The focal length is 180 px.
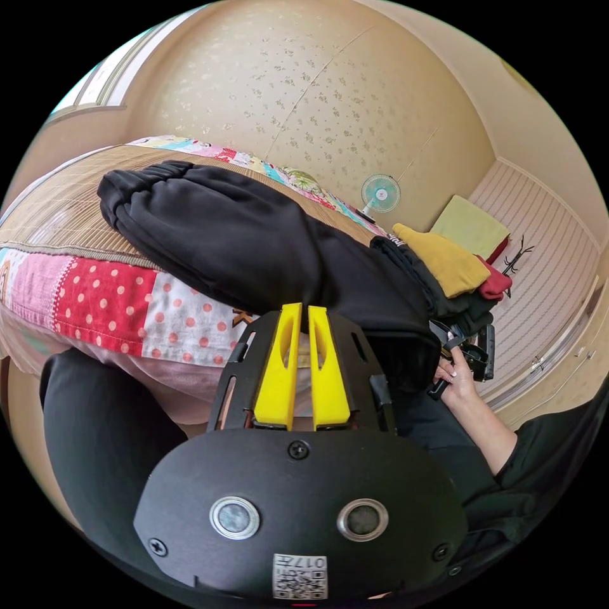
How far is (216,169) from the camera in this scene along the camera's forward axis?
0.175 meters

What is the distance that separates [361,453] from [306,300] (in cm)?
12.7

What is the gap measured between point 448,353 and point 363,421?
31.1 cm

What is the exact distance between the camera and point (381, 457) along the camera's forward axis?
0.139ft

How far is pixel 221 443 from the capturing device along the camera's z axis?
44 mm

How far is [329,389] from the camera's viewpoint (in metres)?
0.072

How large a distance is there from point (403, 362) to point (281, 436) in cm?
23.7

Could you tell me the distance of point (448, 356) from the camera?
265mm

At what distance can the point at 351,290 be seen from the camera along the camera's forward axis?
0.190 meters

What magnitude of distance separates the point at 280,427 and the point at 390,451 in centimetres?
4.0

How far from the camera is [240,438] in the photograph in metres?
0.046

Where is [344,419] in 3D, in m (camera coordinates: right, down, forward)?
(0.013, 0.042, 0.061)

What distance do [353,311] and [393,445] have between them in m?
0.134

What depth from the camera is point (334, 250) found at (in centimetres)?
21.7

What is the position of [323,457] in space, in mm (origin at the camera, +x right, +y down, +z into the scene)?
(4, 44, 43)

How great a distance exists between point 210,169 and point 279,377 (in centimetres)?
26.2

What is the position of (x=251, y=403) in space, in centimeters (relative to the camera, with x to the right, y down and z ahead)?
(-2.3, 3.7, 6.3)

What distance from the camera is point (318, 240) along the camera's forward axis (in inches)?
8.48
